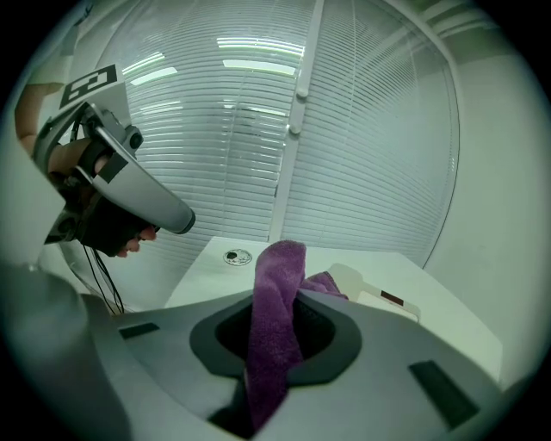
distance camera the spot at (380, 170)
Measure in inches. Roughly 15.2 inches.
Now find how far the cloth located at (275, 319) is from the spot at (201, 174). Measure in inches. Roughly 15.9 inches.
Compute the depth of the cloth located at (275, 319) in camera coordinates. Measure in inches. Roughly 2.6 inches.
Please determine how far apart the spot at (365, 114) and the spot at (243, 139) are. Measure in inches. Roughly 16.5 inches.
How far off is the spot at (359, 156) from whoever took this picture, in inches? Roughly 14.5 inches.
